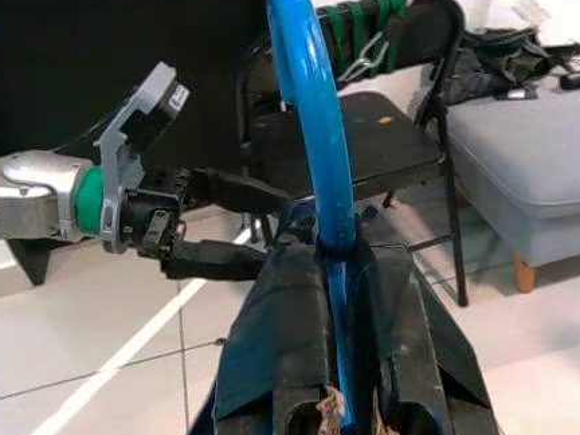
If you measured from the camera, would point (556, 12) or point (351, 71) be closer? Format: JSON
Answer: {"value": "point (351, 71)"}
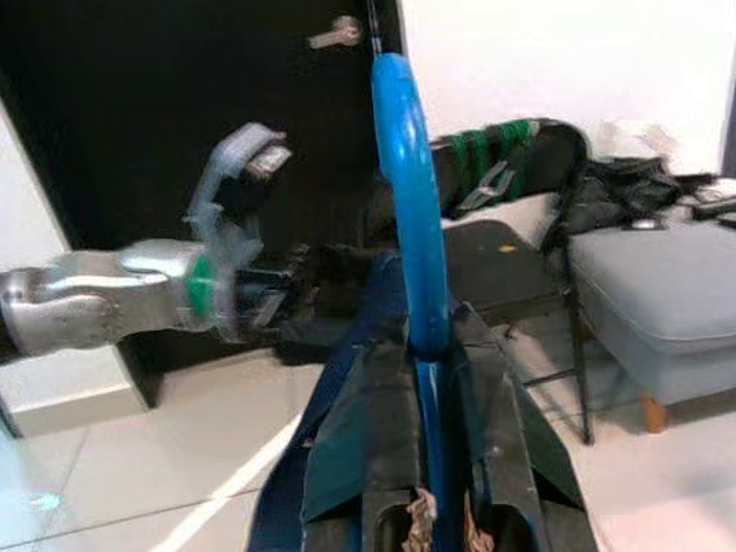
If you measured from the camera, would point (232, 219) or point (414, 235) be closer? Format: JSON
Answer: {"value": "point (414, 235)"}
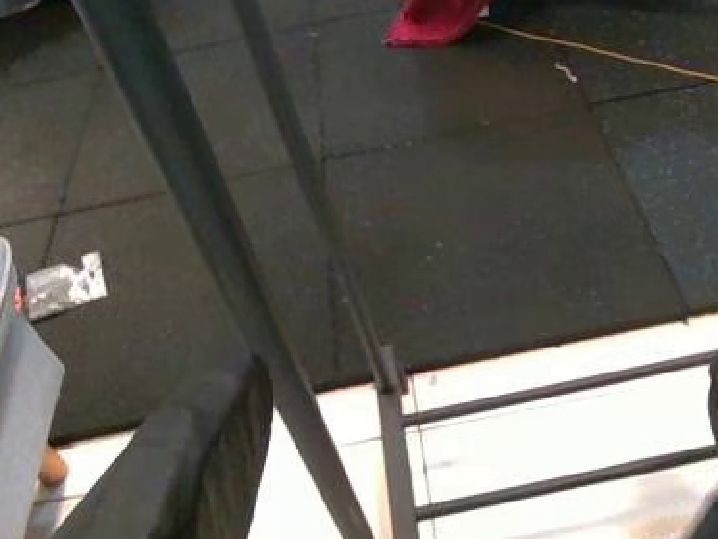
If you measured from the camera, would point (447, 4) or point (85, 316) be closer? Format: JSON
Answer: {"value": "point (85, 316)"}
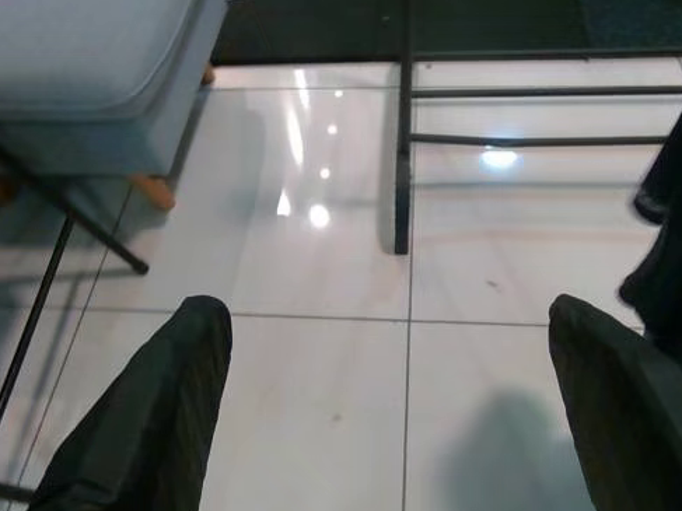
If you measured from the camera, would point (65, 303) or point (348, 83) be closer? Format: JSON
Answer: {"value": "point (65, 303)"}
